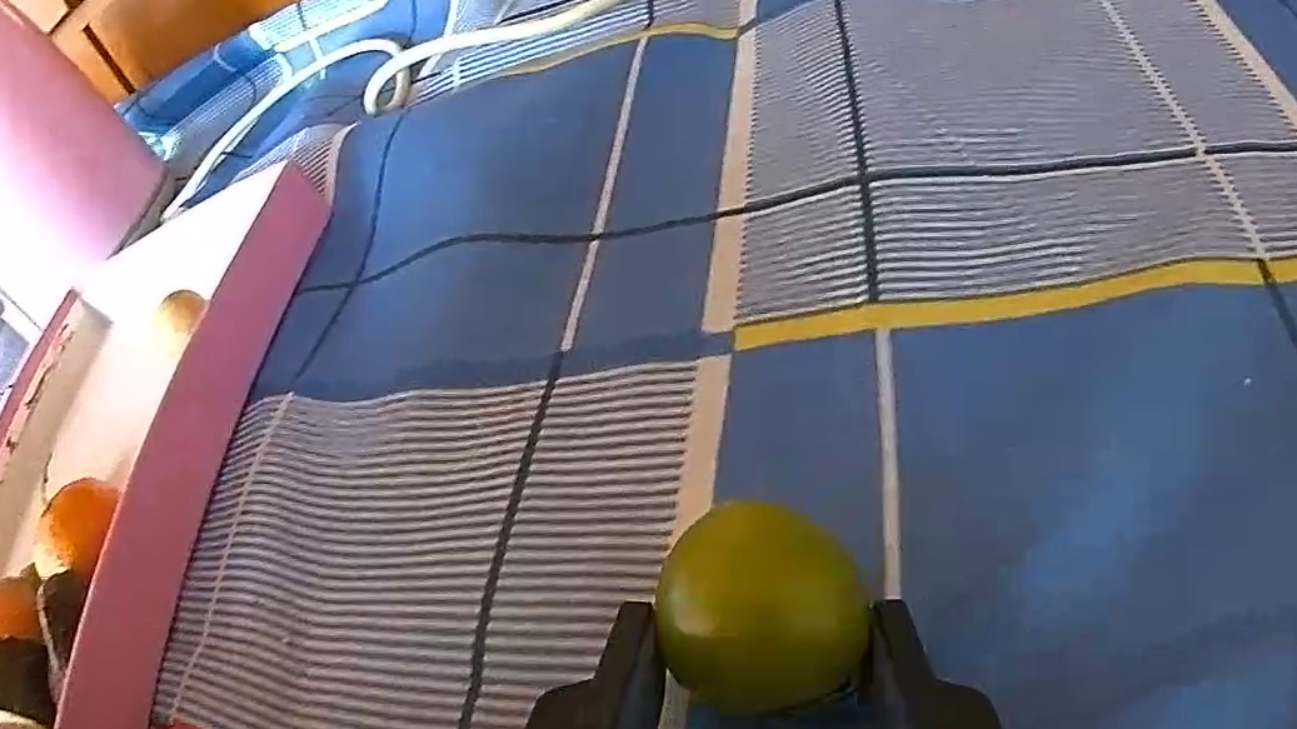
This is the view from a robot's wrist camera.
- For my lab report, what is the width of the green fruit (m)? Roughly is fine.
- 0.03 meters
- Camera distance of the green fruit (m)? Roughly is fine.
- 0.11 meters
